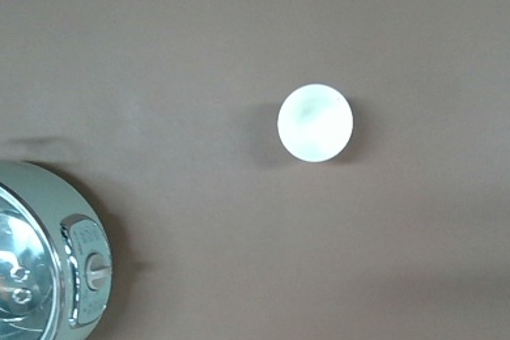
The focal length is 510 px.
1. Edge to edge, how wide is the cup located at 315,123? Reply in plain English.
Probably around 0.081 metres.
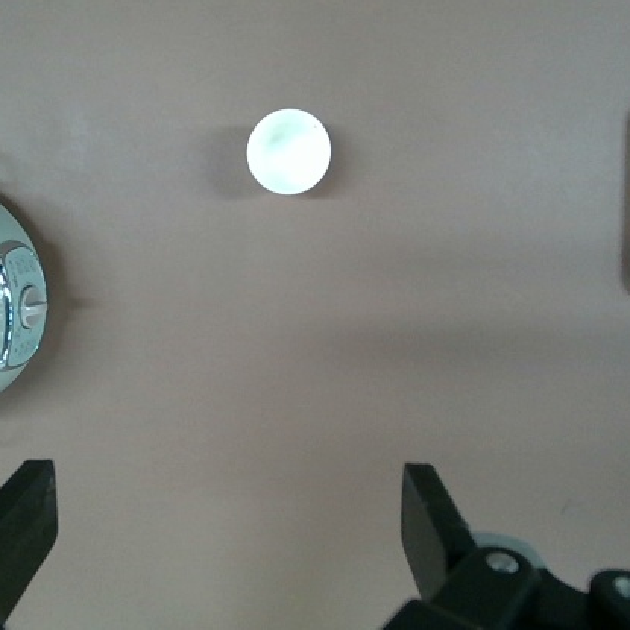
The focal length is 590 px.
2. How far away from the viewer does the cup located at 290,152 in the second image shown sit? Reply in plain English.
I'd estimate 0.576 metres.
